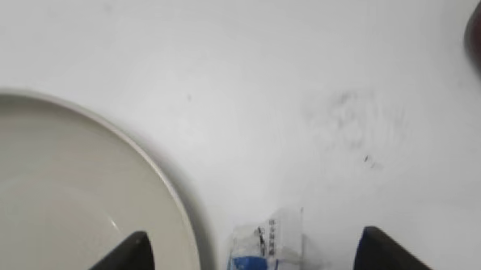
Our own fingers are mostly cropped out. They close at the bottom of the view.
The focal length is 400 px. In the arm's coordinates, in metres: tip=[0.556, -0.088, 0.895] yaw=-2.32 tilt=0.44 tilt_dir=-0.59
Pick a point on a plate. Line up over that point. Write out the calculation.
Plate: at (82, 187)
Where the gripper would land: (265, 230)
Offset right in the image ≈ -0.100 m
Offset up in the image ≈ 0.022 m
Image right, in the arm's axes = (cos(yaw), sin(yaw)) = (cos(-2.32), sin(-2.32)) = (-0.681, -0.732)
Image up, in the arm's axes = (-sin(yaw), cos(yaw)) = (0.732, -0.681)
Move = offset right × image right + offset up × image up = -0.100 × (-0.681, -0.732) + 0.022 × (0.732, -0.681) = (0.084, 0.058) m
Goal = tip + move = (0.556, -0.088) + (0.084, 0.058) = (0.640, -0.030) m
Distance to move = √(0.084² + 0.058²) = 0.102 m
Lined up to begin with (within 0.02 m)? 0.102 ≥ 0.02, so no
